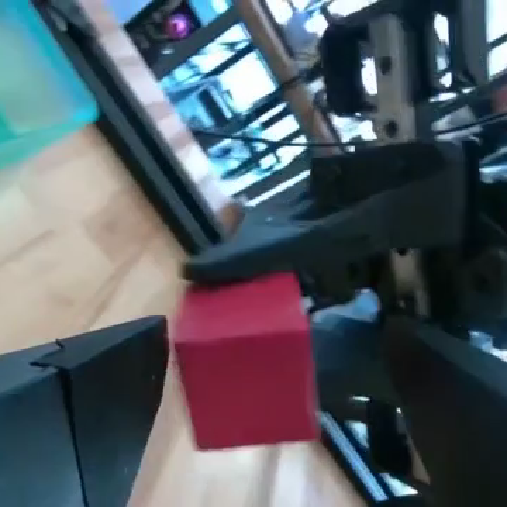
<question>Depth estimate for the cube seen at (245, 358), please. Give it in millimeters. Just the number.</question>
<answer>95</answer>
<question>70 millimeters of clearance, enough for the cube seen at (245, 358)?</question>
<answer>Yes</answer>
